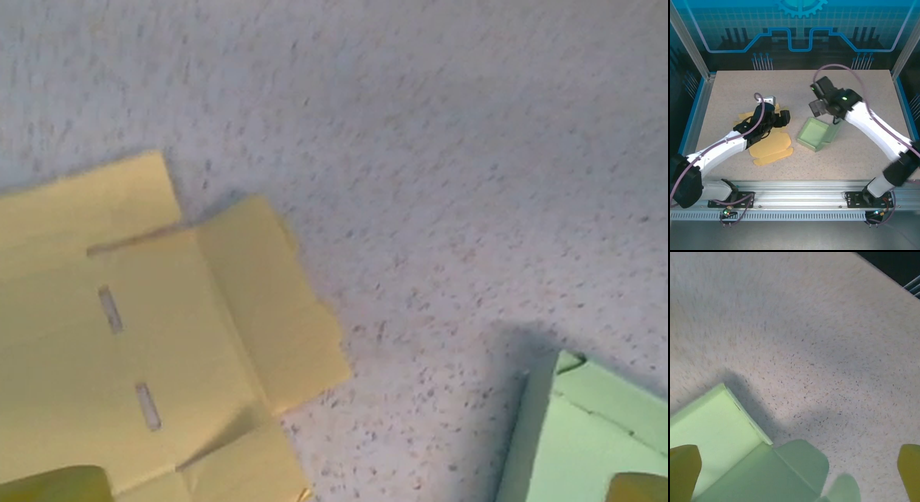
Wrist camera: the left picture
[request] Work out how far pixel <493, 257> is from the camera's viewpoint.
(1) 0.201 m (2) 0.555 m (3) 0.121 m (4) 0.334 m
[reply] (4) 0.334 m
[request] Tell me the distance from the camera to the yellow box blank @ <23, 358>.
(1) 0.522 m (2) 0.053 m (3) 0.114 m (4) 0.243 m
[reply] (4) 0.243 m
[request] In terms of distance to the camera, which is greater: the green paper box @ <581, 484> or pixel <231, 23>?
(1) the green paper box @ <581, 484> (2) pixel <231, 23>
[reply] (2) pixel <231, 23>
[request] pixel <372, 130> or pixel <201, 311> nearer to camera
(1) pixel <372, 130> (2) pixel <201, 311>
[reply] (2) pixel <201, 311>
[request] Could you estimate how far pixel <329, 408> is from the camera?
(1) 0.269 m (2) 0.151 m
[reply] (1) 0.269 m
[request] I want to know how far pixel <34, 80> is from the camera.
(1) 0.129 m (2) 0.084 m (3) 0.305 m (4) 0.198 m
[reply] (3) 0.305 m
[request] Distance of pixel <54, 191> from the lens?
(1) 0.091 m (2) 0.478 m (3) 0.158 m (4) 0.274 m
[reply] (4) 0.274 m
[request] Determine the distance from the green paper box @ <581, 484> to the yellow box blank @ <23, 358>.
(1) 0.260 m (2) 0.123 m
[reply] (1) 0.260 m
